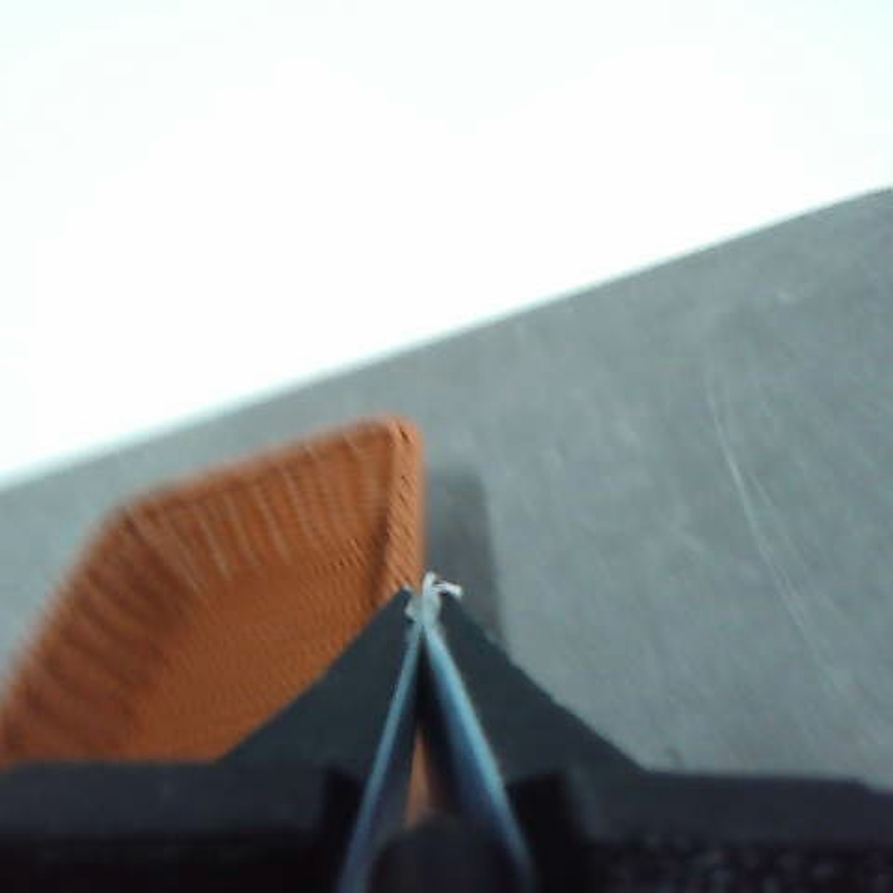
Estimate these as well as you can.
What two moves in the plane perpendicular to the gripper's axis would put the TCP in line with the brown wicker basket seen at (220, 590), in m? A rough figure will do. 0.12 meters to the left / 0.18 meters down.
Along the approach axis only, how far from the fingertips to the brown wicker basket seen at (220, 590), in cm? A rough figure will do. Approximately 30 centimeters.
